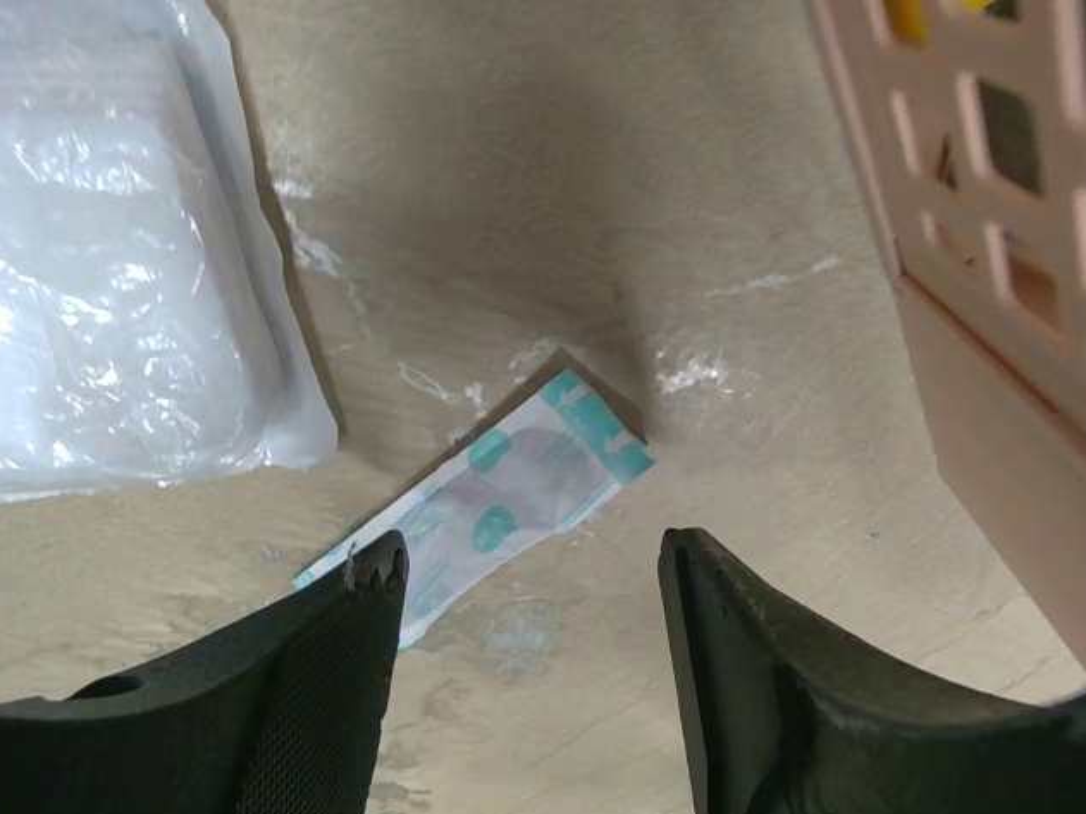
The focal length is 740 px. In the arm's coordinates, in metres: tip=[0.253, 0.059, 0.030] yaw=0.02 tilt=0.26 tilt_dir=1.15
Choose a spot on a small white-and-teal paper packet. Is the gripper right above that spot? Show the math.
Small white-and-teal paper packet: pixel (532, 477)
Where the gripper would land: (544, 505)
Gap right in the image ≈ -0.002 m
Gap up in the image ≈ 0.006 m
Image right, in the arm's axes = (cos(yaw), sin(yaw)) = (cos(0.02), sin(0.02)) = (1.000, 0.020)
Image up, in the arm's axes = (-sin(yaw), cos(yaw)) = (-0.020, 1.000)
Move = gap right × image right + gap up × image up = -0.002 × (1.000, 0.020) + 0.006 × (-0.020, 1.000) = (-0.002, 0.006) m
Target = tip + move = (0.253, 0.059) + (-0.002, 0.006) = (0.251, 0.065) m
Distance to move = √((-0.002)² + 0.006²) = 0.006 m
Lined up (within 0.02 m)? 0.006 < 0.02, so yes
